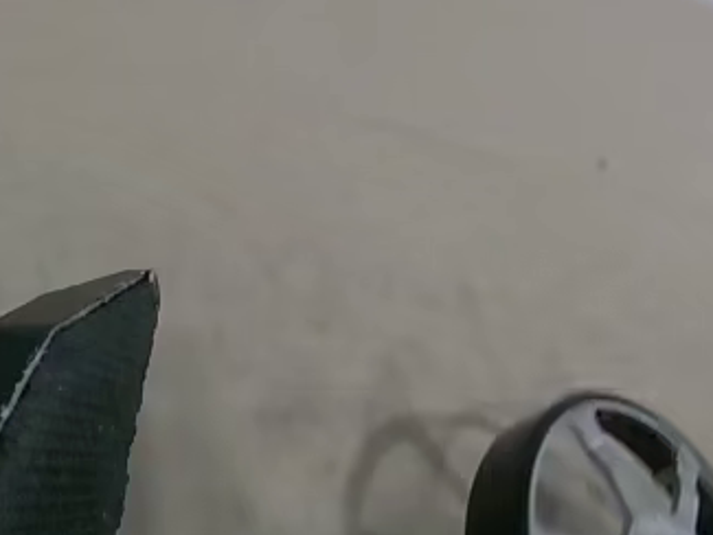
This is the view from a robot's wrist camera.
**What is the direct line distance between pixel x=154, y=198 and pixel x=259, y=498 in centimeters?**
Approximately 10.1 centimeters.

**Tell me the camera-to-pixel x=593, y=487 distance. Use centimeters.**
That's 21.7 centimeters.

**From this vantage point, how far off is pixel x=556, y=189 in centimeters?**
About 37.4 centimeters.

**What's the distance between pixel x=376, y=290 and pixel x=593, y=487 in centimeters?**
approx 8.7 centimeters

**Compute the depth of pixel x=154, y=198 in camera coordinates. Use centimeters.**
It's roughly 25.5 centimeters from the lens.

